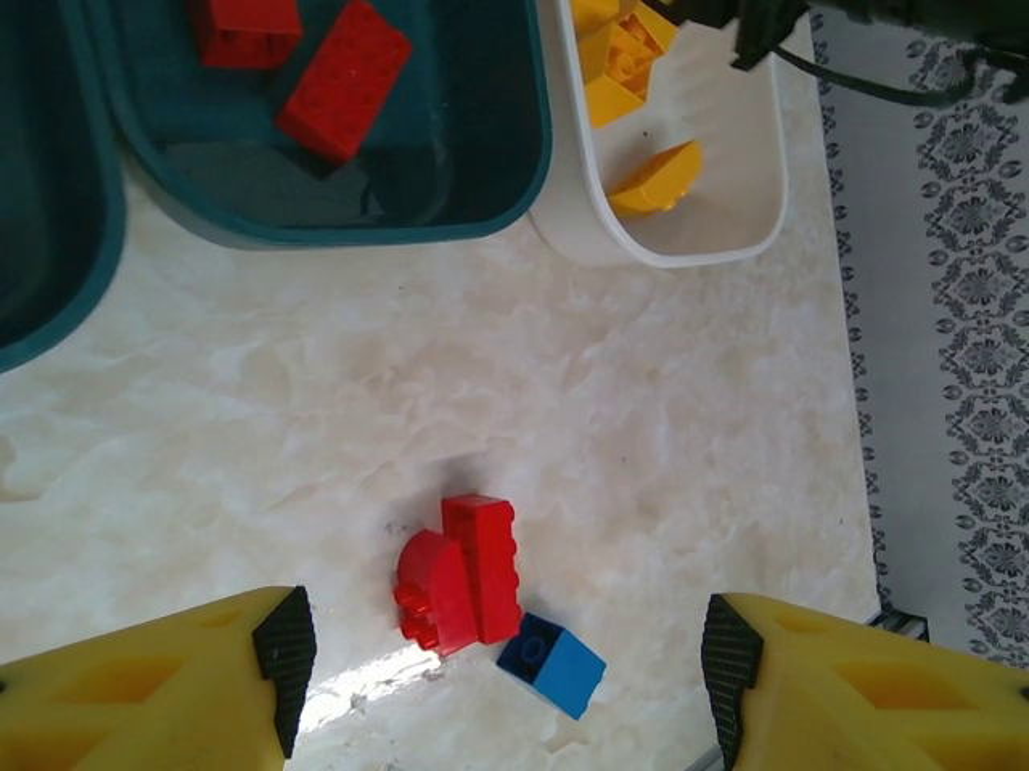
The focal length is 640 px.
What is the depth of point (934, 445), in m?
0.57
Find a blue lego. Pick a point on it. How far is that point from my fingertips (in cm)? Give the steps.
Where the fingertips would meet: pixel (509, 621), depth ≈ 9.4 cm
Blue lego: pixel (552, 662), depth ≈ 30.5 cm
Forward = object depth - fingertip depth = 30.5 - 9.4 = 21.1 cm
Right of the fingertips ≈ 2.3 cm
Down from the fingertips ≈ 9.7 cm
Total distance = √(forward² + right² + down²) = √(21.1² + 2.3² + 9.7²) = 23.3 cm
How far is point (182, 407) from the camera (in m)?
0.24
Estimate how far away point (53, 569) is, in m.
0.22
